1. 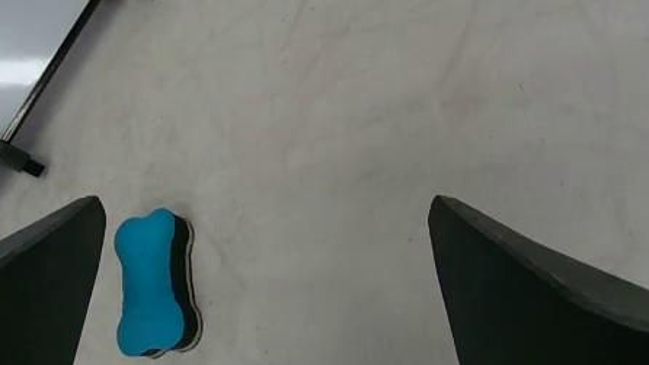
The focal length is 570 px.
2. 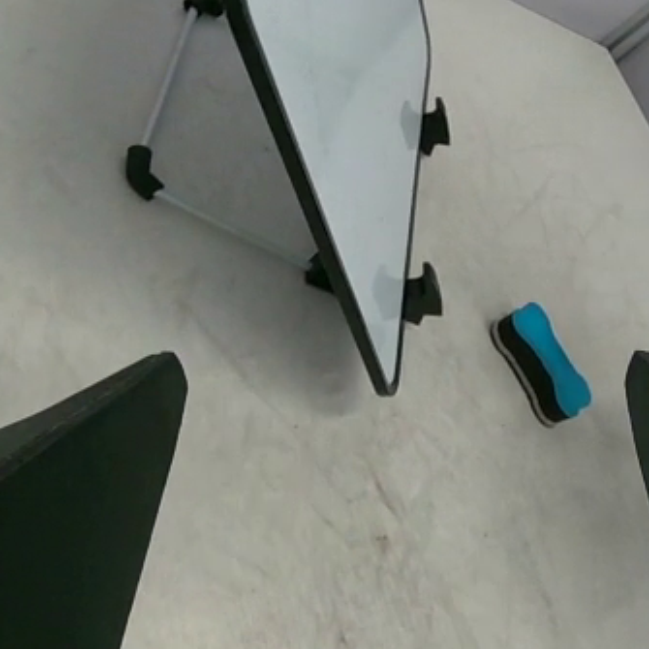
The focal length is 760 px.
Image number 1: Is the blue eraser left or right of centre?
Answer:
Left
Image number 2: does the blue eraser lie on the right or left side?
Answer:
Right
